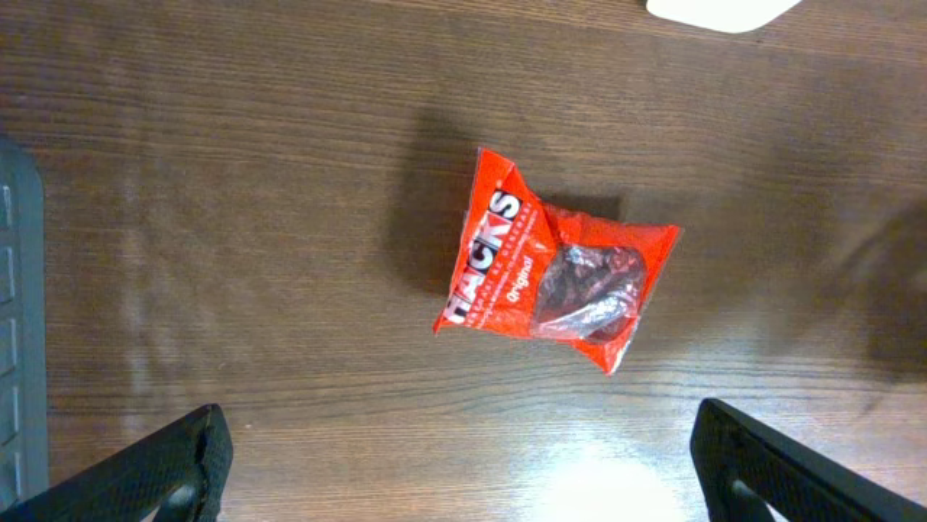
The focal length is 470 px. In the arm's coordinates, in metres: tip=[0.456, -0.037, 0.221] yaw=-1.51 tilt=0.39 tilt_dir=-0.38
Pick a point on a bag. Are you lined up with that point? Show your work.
Bag: at (558, 267)
Where the gripper would land: (404, 277)
Offset right in the image ≈ 0.097 m
Offset up in the image ≈ 0.009 m
Image right, in the arm's axes = (cos(yaw), sin(yaw)) = (cos(-1.51), sin(-1.51)) = (0.061, -0.998)
Image up, in the arm's axes = (-sin(yaw), cos(yaw)) = (0.998, 0.061)
Move = offset right · image right + offset up · image up = 0.097 · (0.061, -0.998) + 0.009 · (0.998, 0.061) = (0.015, -0.096) m
Target = tip + move = (0.456, -0.037) + (0.015, -0.096) = (0.471, -0.133) m
Length of the move = √(0.015² + (-0.096)²) = 0.097 m
Lined up (within 0.02 m)? 0.097 ≥ 0.02, so no
